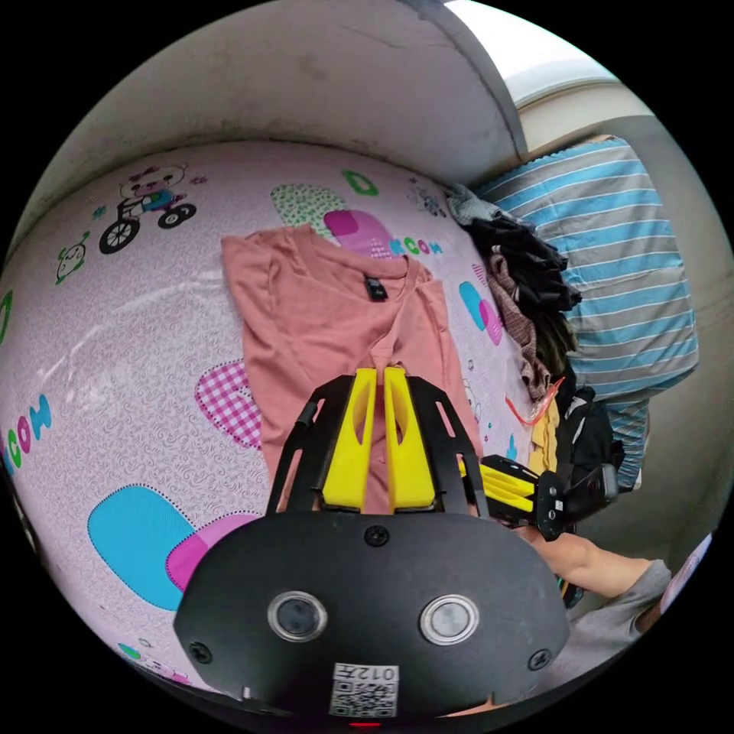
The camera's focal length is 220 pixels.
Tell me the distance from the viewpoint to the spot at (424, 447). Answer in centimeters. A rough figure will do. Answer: Looks like 8 centimeters.
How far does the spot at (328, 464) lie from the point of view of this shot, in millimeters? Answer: 71 millimeters, roughly.
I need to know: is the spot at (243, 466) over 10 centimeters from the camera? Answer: Yes.
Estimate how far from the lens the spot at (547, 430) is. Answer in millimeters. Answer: 598 millimeters from the camera.
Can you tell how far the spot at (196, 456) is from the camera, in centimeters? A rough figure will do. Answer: I'd say 15 centimeters.
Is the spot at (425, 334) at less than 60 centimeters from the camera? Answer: Yes.
